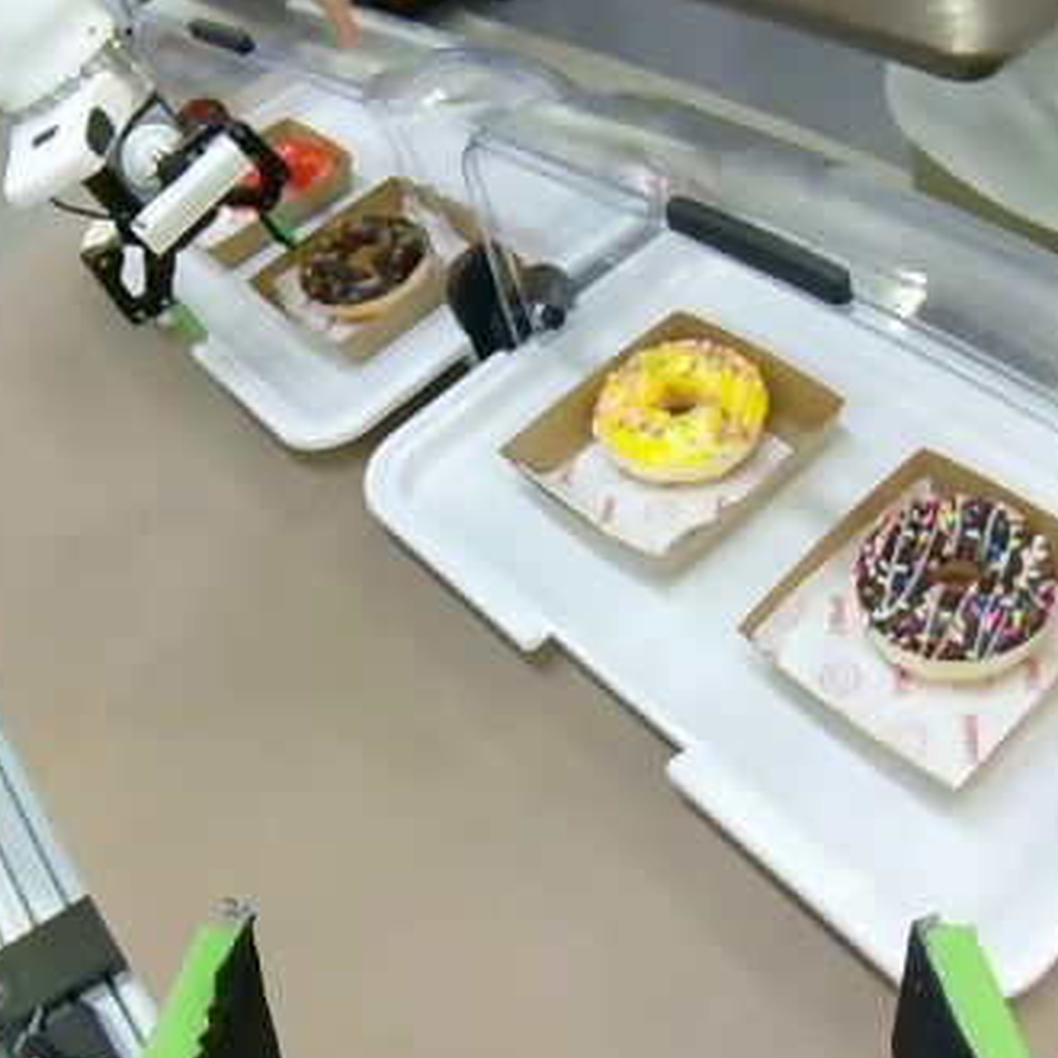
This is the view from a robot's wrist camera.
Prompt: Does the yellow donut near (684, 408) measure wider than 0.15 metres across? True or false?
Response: false

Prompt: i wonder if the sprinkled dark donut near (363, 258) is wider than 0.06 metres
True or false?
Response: true

